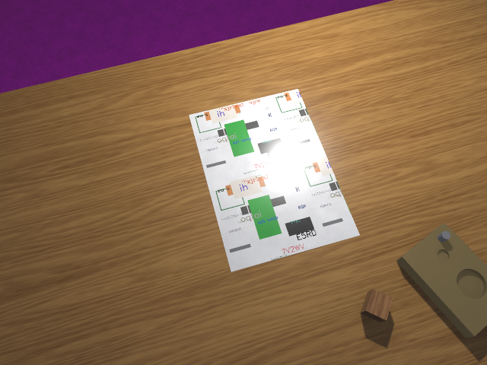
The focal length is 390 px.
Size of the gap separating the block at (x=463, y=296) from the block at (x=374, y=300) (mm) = 54 millimetres
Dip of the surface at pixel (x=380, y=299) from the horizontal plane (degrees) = 0 degrees
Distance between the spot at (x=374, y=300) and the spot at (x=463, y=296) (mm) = 126 millimetres
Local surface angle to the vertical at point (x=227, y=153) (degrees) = 90 degrees
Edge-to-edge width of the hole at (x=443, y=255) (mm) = 17 millimetres
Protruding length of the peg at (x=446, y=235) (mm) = 15 millimetres
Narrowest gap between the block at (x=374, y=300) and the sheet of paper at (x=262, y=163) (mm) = 84 millimetres
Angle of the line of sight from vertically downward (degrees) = 25 degrees
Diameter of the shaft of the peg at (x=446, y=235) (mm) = 13 millimetres
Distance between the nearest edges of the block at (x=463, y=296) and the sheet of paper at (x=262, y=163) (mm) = 65 millimetres
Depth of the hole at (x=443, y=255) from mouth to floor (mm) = 4 millimetres
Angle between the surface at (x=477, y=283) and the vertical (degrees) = 89 degrees
